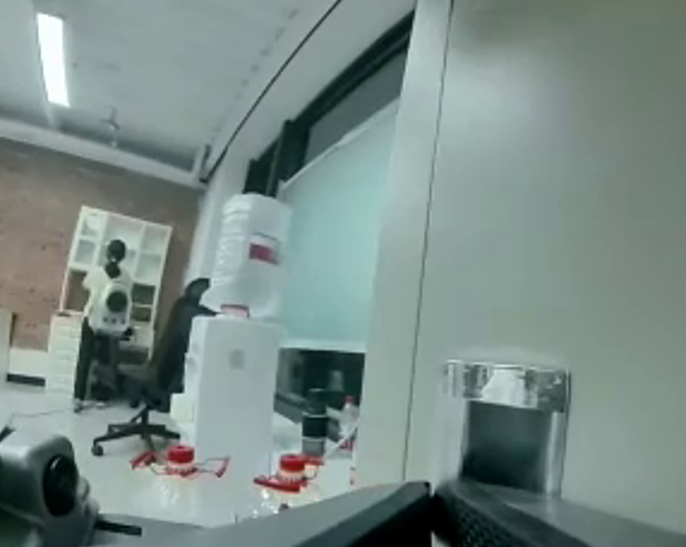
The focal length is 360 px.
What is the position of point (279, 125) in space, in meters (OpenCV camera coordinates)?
(-0.591, -1.299, 3.210)

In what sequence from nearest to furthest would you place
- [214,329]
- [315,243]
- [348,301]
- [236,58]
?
1. [214,329]
2. [348,301]
3. [315,243]
4. [236,58]

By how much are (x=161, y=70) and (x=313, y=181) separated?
1857 millimetres

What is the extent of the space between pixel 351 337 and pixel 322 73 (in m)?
1.897

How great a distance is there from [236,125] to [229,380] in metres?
2.736

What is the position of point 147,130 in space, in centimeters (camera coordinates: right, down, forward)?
(-222.2, -158.2, 393.0)

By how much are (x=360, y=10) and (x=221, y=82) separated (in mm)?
1667

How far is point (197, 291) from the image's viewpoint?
83.63 inches

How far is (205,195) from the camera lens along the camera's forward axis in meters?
4.295

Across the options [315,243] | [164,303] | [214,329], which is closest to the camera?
[214,329]

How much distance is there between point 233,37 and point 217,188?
1559mm

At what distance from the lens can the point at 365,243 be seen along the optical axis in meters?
1.741

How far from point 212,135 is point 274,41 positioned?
1.638 m

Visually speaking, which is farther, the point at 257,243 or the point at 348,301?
the point at 348,301

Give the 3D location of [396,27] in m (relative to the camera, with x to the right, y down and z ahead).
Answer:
(0.249, -1.444, 1.926)

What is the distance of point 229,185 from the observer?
3819mm

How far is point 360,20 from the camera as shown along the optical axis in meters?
1.958

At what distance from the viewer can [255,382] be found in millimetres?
1364

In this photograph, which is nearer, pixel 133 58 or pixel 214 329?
pixel 214 329

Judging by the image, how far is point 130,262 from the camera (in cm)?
396.5

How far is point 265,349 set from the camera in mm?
1410

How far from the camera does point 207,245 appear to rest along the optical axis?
12.089ft

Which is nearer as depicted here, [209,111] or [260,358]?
[260,358]
